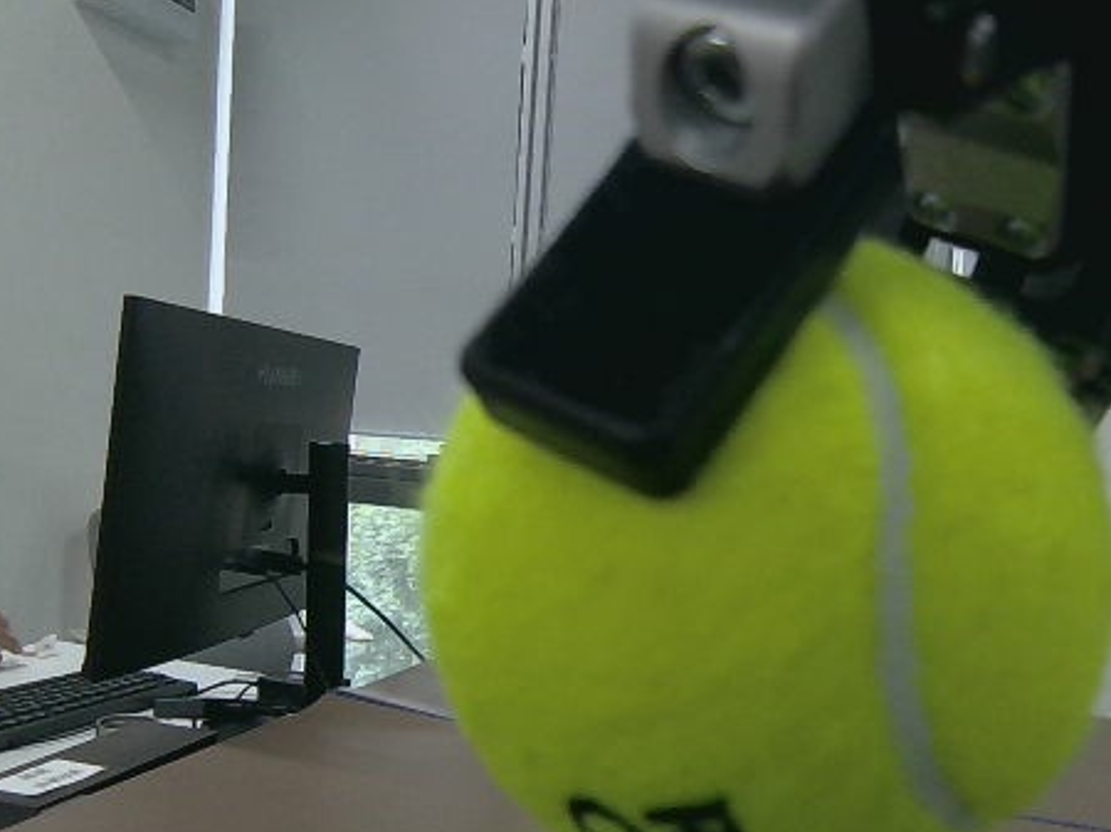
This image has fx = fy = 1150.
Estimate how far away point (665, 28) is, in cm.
9.3
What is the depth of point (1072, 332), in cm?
16.7
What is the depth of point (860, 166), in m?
0.099
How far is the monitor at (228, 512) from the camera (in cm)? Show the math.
Physical span ~ 31.4 cm
Opposite edges: (215, 643), (249, 321)
Apparent span = sqrt((249 - 215)**2 + (643 - 321)**2) = 324 px
Depth = focal length * physical span / apparent span = 1150 * 31.4 / 324 = 111.5 cm
